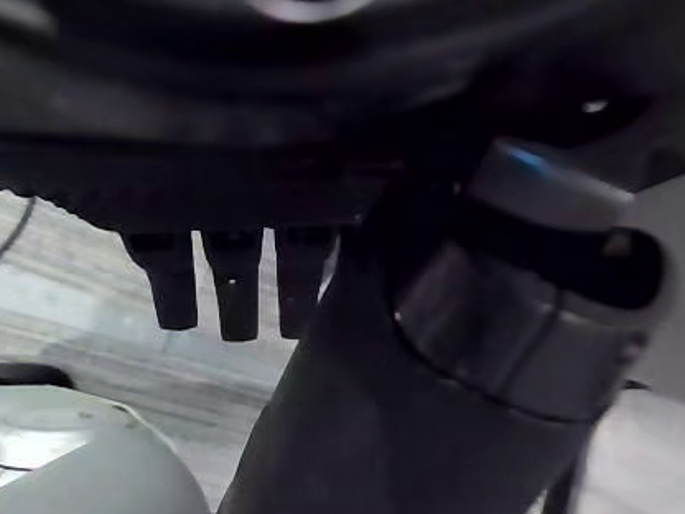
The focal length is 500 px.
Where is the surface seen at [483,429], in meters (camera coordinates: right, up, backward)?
(0.017, -0.021, -0.062)

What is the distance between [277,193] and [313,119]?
0.056 feet

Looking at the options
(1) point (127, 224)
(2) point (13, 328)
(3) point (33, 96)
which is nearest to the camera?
(3) point (33, 96)

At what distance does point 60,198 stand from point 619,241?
0.245ft

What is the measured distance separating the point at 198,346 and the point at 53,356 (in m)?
0.182

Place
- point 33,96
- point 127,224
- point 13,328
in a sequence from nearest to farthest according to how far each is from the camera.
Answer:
point 33,96
point 127,224
point 13,328

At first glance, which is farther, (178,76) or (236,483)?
(236,483)

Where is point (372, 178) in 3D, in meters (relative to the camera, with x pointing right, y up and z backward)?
(0.004, 0.010, -0.068)

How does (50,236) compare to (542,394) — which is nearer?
(542,394)

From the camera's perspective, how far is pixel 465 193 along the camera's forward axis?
0.059 meters

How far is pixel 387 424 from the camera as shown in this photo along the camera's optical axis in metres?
0.065

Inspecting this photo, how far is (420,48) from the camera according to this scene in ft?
0.183

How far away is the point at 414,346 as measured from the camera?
62 mm

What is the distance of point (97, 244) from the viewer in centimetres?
63.7

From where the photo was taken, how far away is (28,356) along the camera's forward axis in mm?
588

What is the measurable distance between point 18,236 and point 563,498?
0.842 m

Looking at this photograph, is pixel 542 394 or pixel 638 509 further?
pixel 638 509

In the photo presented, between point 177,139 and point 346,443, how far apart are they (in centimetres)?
4.7

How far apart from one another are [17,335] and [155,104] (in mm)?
667

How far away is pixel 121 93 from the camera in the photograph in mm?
58

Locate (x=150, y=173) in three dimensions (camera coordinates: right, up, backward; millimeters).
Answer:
(-26, 11, -68)

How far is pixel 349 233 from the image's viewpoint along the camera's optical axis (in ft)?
0.245

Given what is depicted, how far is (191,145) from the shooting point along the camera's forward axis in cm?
6.4
